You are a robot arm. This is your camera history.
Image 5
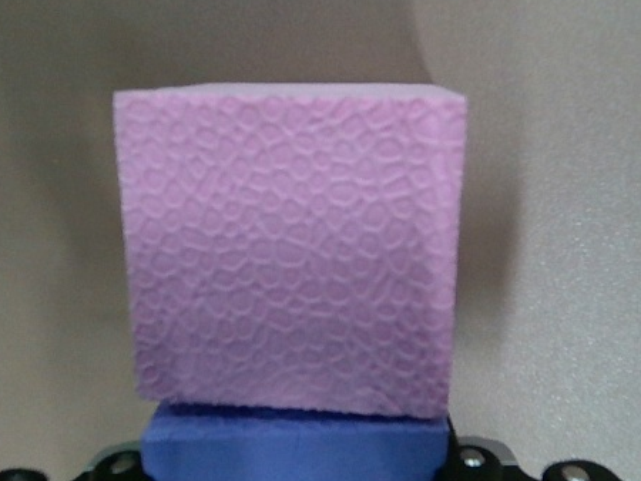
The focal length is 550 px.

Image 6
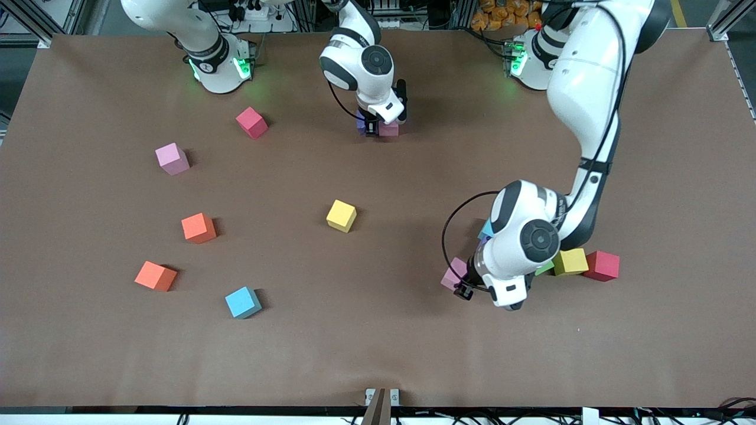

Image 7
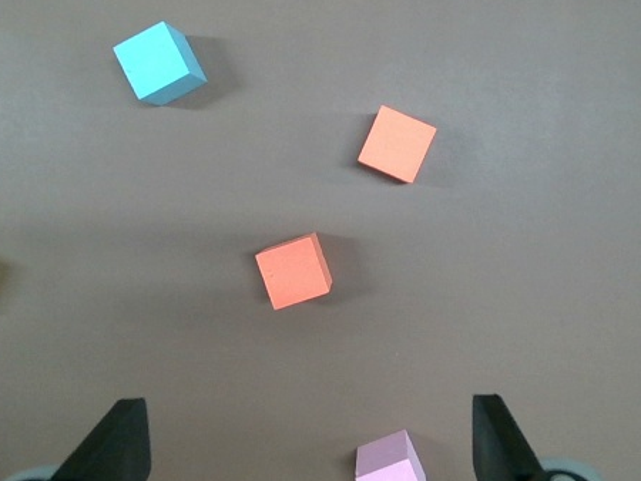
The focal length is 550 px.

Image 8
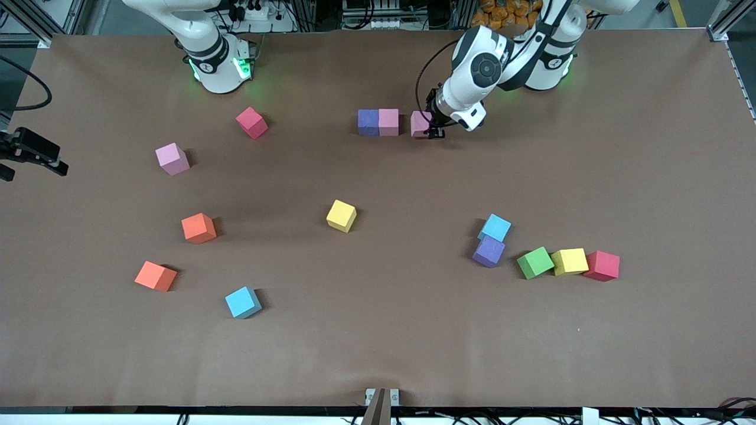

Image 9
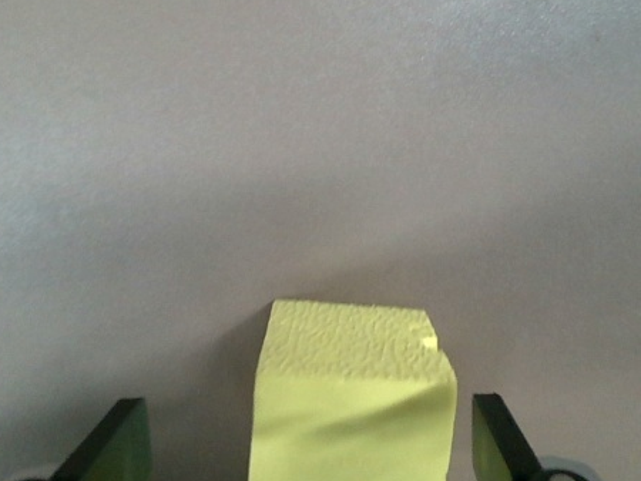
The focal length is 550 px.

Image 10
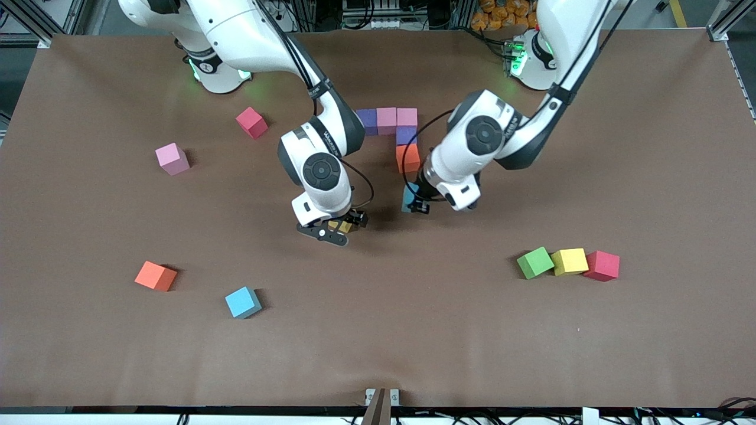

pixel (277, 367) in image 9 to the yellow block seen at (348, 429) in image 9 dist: 1.1 inches.
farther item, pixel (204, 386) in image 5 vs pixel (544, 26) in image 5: Pixel (544, 26) in image 5.
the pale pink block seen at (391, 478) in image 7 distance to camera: 22.5 inches.
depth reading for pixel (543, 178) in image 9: 8.0 inches.
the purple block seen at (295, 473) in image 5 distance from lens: 4.3 inches.
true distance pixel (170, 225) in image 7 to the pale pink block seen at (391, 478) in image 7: 14.1 inches.
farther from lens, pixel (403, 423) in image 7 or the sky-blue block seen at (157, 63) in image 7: Pixel (403, 423) in image 7.
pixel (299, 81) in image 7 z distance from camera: 23.4 inches.
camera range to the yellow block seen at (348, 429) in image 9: 6.4 inches.
